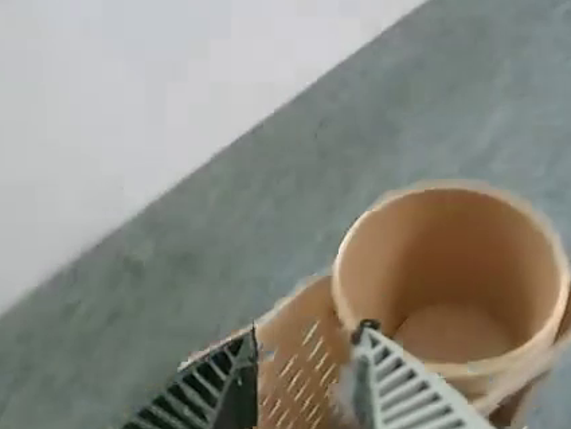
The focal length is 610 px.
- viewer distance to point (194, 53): 17.7 inches
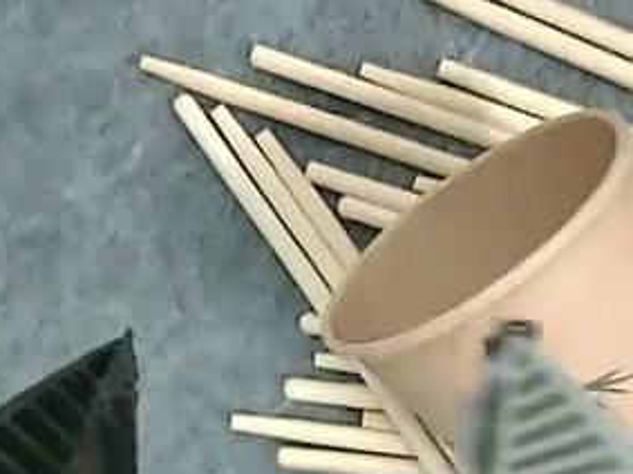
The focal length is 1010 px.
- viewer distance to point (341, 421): 10.5 inches
